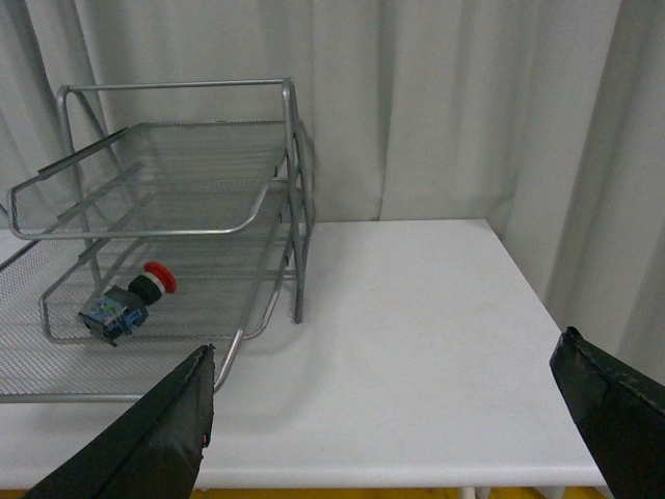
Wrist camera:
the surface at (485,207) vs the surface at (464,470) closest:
the surface at (464,470)
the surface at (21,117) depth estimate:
636 millimeters
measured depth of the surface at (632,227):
644 millimeters
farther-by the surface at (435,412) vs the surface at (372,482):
53 millimeters
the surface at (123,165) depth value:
646 millimeters
